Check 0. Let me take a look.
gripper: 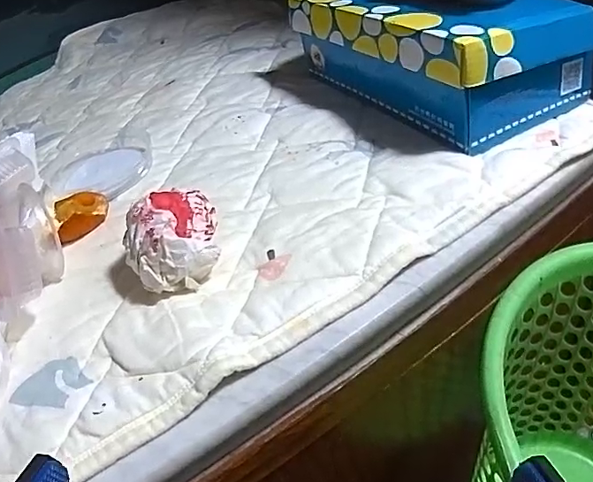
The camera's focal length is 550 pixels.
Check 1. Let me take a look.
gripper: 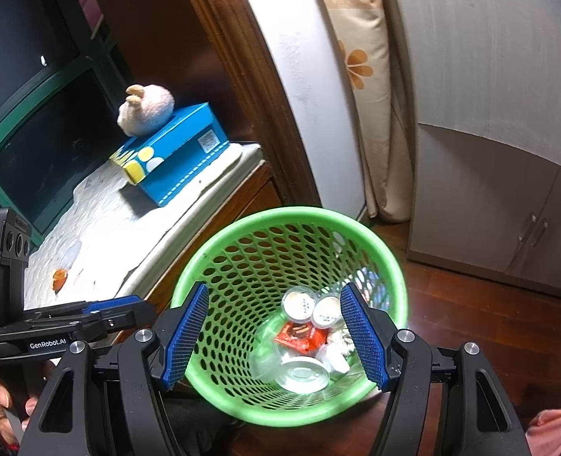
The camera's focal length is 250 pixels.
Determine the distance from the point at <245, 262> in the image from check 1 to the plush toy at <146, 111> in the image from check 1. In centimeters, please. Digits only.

27.1

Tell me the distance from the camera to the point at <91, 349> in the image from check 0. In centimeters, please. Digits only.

28.2

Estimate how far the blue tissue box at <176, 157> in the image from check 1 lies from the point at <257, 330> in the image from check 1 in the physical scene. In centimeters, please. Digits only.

33.9

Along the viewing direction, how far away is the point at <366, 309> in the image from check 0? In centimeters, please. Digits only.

28.2

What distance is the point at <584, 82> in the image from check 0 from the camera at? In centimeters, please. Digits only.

38.8

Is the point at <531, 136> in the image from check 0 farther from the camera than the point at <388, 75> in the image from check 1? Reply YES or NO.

NO

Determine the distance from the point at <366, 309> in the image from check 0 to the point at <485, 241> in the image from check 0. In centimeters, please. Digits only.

9.0

